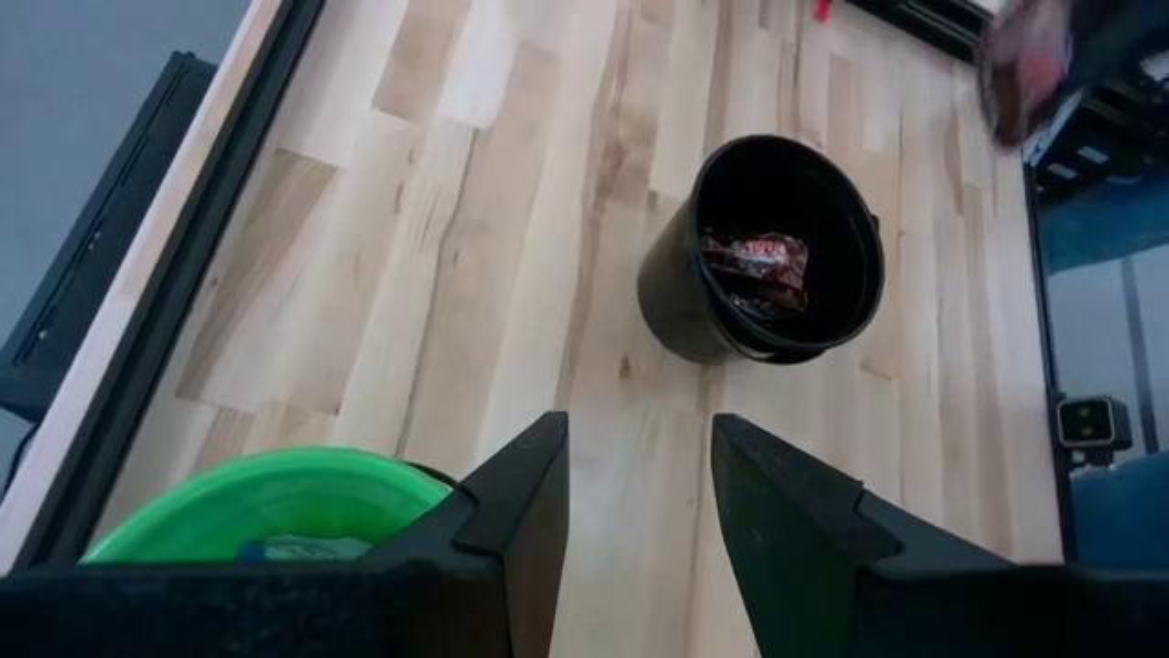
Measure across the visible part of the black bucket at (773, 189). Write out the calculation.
True size: about 14.1 cm
Edges: (679, 210), (862, 327)
Size in the image = sqrt((862 - 679)^2 + (327 - 210)^2) = 217 px
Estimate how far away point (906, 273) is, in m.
0.56
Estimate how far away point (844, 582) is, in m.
0.06
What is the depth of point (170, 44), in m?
1.22
